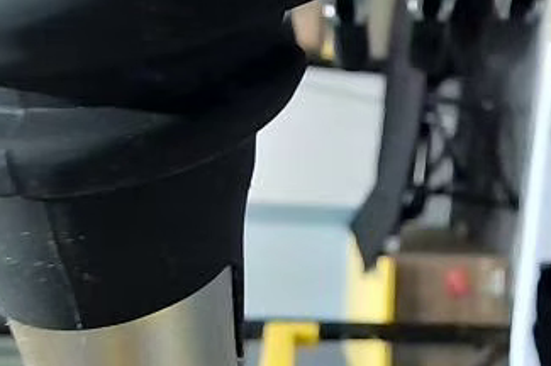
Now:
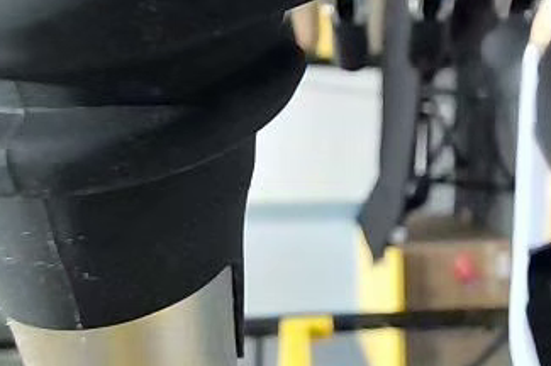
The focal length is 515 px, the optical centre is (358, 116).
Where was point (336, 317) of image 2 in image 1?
[323, 325]
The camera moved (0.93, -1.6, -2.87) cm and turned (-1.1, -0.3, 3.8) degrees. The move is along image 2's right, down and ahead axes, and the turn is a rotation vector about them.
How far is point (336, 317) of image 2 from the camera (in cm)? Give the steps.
Match in image 1: (323, 325)
Lens distortion: small
With the camera's turn undone = (323, 325) rotated by (1.1, 0.3, -3.8) degrees = (339, 315)
Disparity in x = 339 − 336 = 3 px, too small to triangulate
Estimated depth ≈ 104.3 cm
